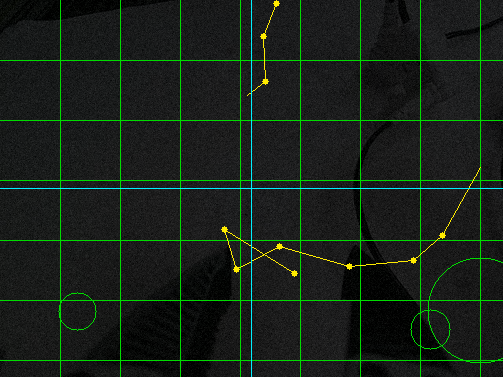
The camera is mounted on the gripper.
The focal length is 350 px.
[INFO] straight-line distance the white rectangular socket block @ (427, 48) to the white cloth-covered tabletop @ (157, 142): 21.0 cm.
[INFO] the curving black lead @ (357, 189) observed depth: 21.1 cm.
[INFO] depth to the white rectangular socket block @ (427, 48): 22.4 cm.
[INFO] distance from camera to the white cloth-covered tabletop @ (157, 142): 29.8 cm.
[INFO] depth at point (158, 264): 23.1 cm.
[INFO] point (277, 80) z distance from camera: 30.8 cm.
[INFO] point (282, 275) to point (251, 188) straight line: 6.8 cm.
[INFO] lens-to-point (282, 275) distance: 20.7 cm.
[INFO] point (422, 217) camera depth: 20.8 cm.
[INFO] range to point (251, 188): 24.8 cm.
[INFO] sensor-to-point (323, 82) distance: 29.2 cm.
